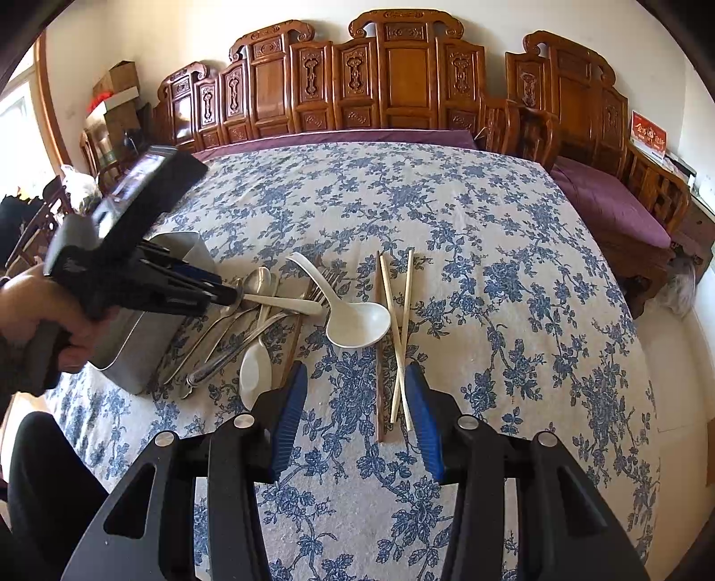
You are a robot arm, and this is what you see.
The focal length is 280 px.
The large white ladle spoon located at (357, 326) sits 23.7 cm from the camera.
The straight-line distance between the chopsticks located at (404, 322) and the metal box located at (130, 339) is 26.7 cm.
The blue floral cloth located at (492, 249) is at a depth of 30.8 cm.
The camera depth at the chopsticks located at (404, 322) is 24.7 cm.
Relative to the camera, the metal box located at (130, 339) sits at a depth of 19.9 cm.
In this image, the depth of the point at (182, 166) is roughly 13.1 cm.
